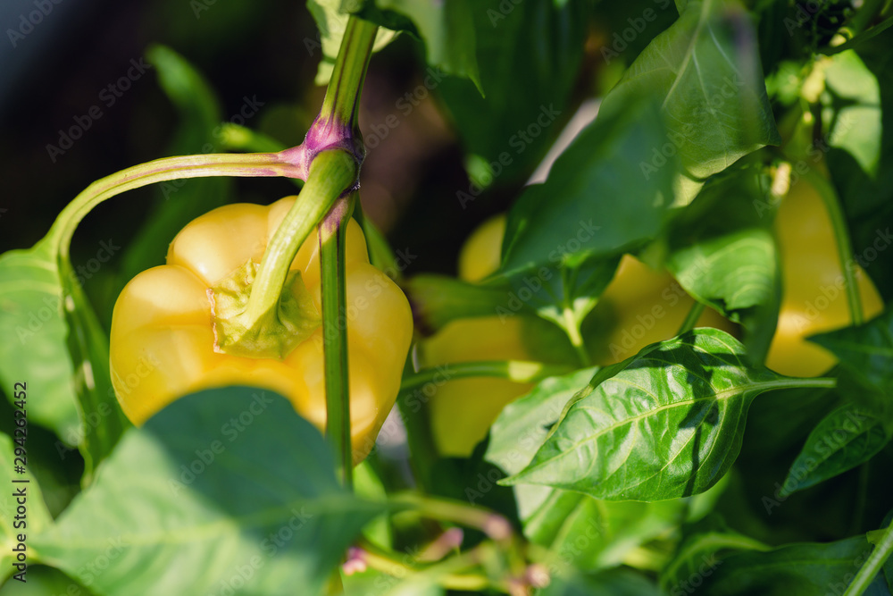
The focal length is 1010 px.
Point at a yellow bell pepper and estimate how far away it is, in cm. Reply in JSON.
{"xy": [188, 336], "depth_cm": 25.0}
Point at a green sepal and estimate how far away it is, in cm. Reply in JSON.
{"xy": [267, 326], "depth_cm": 24.5}
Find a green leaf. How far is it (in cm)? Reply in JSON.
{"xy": [655, 422], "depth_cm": 23.6}
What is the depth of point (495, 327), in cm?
34.5
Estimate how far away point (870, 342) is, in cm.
21.6
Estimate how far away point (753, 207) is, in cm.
28.1
